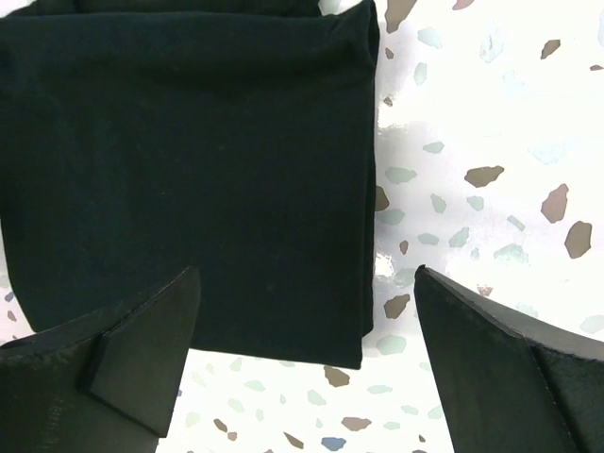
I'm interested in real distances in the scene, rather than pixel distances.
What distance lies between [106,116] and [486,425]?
0.781 feet

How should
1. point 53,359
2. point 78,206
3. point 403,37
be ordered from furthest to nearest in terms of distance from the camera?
1. point 78,206
2. point 403,37
3. point 53,359

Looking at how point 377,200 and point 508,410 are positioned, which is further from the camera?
point 377,200

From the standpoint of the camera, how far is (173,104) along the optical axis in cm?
20.7

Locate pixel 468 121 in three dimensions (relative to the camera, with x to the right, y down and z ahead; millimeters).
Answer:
(85, -59, 197)

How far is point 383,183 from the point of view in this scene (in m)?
0.217

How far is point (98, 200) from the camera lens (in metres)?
0.236

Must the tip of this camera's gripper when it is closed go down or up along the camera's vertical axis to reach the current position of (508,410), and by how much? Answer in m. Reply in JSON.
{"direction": "down", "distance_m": 0.021}

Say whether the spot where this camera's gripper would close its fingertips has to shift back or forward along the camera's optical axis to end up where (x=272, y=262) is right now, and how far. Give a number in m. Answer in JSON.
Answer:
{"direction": "forward", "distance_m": 0.069}

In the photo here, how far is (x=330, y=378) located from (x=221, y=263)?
0.112m

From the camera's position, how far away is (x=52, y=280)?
259 mm

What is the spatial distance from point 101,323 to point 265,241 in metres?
0.132

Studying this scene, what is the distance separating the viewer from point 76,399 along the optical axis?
0.071 meters

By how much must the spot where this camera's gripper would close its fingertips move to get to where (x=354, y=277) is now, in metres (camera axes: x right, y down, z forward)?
(0.026, 0.008, 0.059)

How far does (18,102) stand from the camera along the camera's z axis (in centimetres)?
22.4

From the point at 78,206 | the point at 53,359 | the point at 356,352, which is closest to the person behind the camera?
the point at 53,359

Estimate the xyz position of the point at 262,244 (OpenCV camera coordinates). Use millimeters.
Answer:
(-27, 7, 218)

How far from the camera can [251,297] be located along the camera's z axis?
225 mm

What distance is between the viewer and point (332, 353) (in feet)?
0.727

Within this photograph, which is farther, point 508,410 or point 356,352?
point 356,352

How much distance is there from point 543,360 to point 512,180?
15.5cm

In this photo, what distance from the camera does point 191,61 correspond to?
19.3cm

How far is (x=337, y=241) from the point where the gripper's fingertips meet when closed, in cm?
6.1

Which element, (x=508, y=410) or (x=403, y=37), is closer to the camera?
(x=508, y=410)

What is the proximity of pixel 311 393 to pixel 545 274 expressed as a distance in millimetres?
170

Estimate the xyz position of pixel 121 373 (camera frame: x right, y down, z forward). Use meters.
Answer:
(-0.045, 0.033, 0.087)

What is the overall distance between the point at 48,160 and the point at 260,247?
14.9 centimetres
